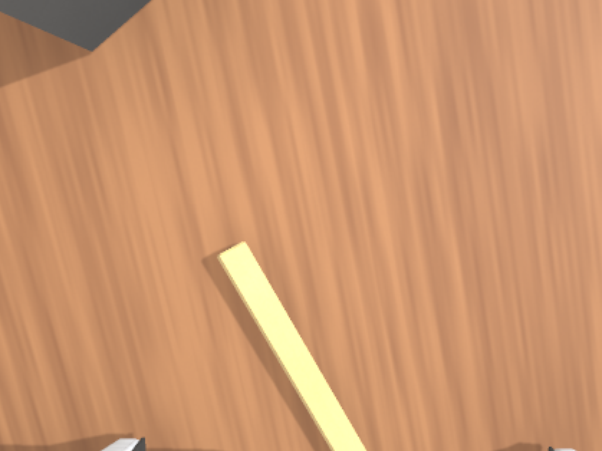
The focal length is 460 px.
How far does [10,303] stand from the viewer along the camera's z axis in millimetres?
126

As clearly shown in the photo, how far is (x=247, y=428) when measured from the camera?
4.85 inches

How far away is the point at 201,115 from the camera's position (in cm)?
11.4

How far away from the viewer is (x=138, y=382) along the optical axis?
12.5 cm

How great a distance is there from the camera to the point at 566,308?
0.358 ft

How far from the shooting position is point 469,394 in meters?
0.115

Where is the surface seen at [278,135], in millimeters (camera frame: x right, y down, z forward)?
(-5, -22, 112)

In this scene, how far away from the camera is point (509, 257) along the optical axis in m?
0.109

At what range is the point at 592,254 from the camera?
10.7 centimetres

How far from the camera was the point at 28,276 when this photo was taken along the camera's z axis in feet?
0.408

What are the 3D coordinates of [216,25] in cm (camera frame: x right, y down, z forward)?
(-1.9, -4.7, 11.1)

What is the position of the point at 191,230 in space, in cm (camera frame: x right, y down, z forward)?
(-2.7, 0.1, 11.8)
